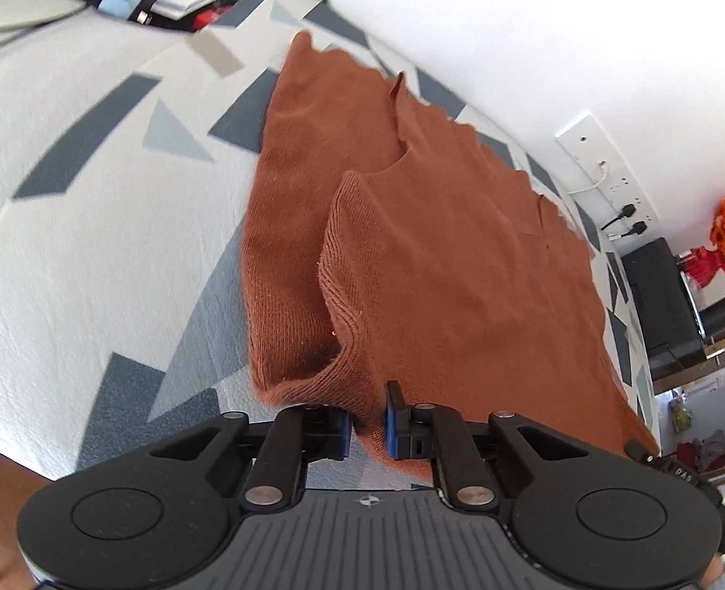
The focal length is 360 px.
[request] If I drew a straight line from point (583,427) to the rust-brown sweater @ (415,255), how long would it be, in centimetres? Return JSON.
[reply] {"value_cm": 25.5}
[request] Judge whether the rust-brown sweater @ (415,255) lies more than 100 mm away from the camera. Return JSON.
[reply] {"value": true}
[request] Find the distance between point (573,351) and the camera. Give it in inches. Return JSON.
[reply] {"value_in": 14.0}
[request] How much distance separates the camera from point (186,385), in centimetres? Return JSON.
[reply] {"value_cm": 15.1}
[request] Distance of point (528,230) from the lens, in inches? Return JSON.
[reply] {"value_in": 16.1}
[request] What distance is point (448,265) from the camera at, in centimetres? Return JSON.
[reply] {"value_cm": 27.3}
